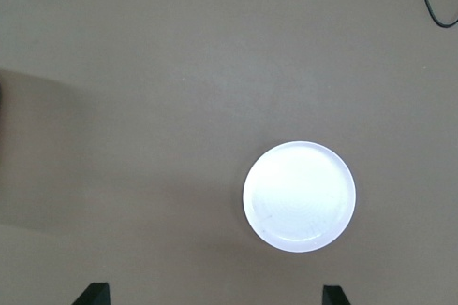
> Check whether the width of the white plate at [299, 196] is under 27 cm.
Yes.
